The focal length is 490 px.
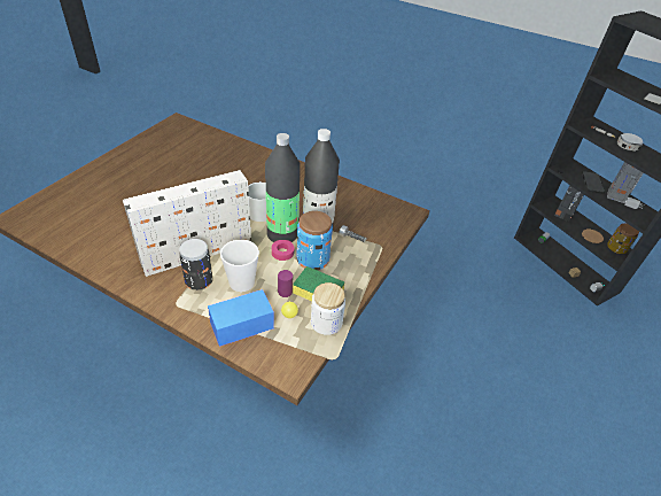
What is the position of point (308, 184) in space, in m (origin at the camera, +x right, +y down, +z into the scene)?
(-0.058, -0.164, 1.276)

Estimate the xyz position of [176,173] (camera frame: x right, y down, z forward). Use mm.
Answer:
(-490, -235, 1561)

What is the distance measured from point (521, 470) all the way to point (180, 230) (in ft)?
4.566

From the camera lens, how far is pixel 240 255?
4.042 feet

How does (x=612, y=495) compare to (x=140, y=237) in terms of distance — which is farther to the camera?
(x=612, y=495)

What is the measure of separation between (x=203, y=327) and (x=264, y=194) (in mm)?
478

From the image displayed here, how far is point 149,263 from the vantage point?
121.8 cm

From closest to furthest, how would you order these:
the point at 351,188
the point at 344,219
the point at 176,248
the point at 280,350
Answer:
the point at 280,350, the point at 176,248, the point at 344,219, the point at 351,188

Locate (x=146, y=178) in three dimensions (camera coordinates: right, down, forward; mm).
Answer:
(-576, -217, 1533)

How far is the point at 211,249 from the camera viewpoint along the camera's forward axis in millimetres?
1294

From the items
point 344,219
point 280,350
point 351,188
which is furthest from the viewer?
point 351,188

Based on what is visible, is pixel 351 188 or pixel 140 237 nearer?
pixel 140 237

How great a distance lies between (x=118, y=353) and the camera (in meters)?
1.913

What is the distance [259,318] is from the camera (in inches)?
43.35

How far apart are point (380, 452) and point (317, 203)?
0.941 m

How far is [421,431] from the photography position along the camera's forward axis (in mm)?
1772

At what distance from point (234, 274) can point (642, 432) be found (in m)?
1.646

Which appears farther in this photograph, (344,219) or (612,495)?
(612,495)

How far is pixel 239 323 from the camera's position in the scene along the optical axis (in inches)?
42.50

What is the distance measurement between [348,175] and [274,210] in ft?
5.447

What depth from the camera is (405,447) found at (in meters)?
1.724

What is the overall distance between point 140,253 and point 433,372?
1.254 meters

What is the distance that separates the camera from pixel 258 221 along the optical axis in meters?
1.421
